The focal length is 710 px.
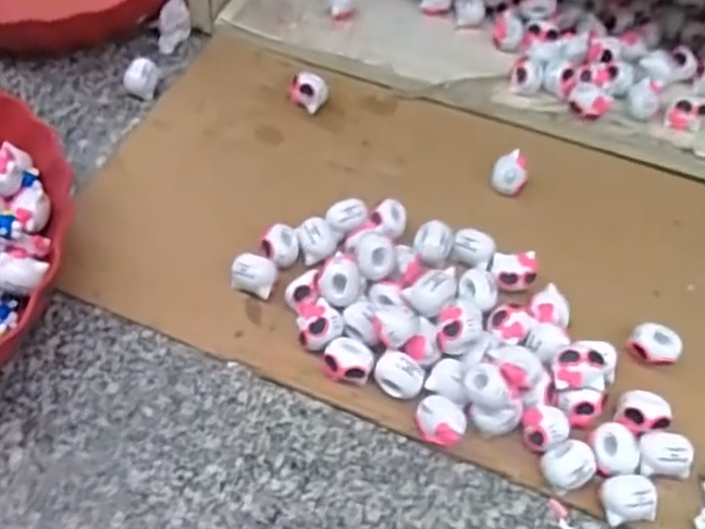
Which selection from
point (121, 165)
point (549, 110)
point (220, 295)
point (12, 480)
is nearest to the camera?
point (12, 480)

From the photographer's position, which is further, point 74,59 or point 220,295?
point 74,59

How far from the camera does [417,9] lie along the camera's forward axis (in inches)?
22.03

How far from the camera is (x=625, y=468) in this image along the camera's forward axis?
355 millimetres

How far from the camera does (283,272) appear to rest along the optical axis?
41.2cm

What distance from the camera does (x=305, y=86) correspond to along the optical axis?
483mm

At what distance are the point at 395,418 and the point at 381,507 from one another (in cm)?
4.6

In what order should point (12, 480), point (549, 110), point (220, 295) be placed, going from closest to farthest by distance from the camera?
point (12, 480)
point (220, 295)
point (549, 110)

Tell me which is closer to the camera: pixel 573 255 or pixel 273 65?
pixel 573 255

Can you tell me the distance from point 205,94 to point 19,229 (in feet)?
0.544

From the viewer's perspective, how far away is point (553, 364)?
0.372m

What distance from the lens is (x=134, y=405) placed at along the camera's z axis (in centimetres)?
37.2

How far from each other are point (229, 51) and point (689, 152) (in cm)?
32.8

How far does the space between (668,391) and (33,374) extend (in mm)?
346

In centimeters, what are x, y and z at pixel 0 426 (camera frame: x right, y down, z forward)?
(-17.8, 8.2, 35.9)

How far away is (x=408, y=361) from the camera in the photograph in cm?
37.0

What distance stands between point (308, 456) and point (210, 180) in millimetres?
188

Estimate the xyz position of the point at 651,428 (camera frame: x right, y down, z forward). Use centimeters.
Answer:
(15.2, 8.4, 36.6)

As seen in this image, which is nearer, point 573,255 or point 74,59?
point 573,255

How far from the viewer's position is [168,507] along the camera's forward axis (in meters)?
0.344

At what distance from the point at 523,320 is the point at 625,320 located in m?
0.074

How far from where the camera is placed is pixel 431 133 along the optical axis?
1.622 ft

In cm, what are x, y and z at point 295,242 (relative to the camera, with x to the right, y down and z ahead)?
(-3.3, -1.3, 41.4)
